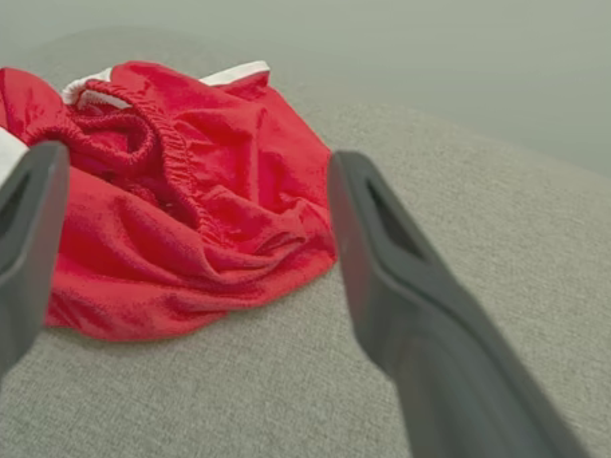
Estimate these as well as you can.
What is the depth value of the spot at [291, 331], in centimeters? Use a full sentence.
From where the picture was taken, the spot at [291, 331] is about 31.2 cm away.
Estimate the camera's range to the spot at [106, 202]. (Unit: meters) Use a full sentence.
Seen from the camera, the spot at [106, 202] lies at a depth of 0.250 m.
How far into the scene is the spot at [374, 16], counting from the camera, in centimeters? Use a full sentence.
The spot at [374, 16] appears at a camera distance of 64.7 cm.
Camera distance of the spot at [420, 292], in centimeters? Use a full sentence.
Measured from the camera, the spot at [420, 292] is 8.8 cm away.
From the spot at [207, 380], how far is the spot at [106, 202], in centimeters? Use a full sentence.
A string stretched from the spot at [207, 380] to the spot at [106, 202] would measure 8.5 cm.
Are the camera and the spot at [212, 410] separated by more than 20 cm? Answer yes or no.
yes
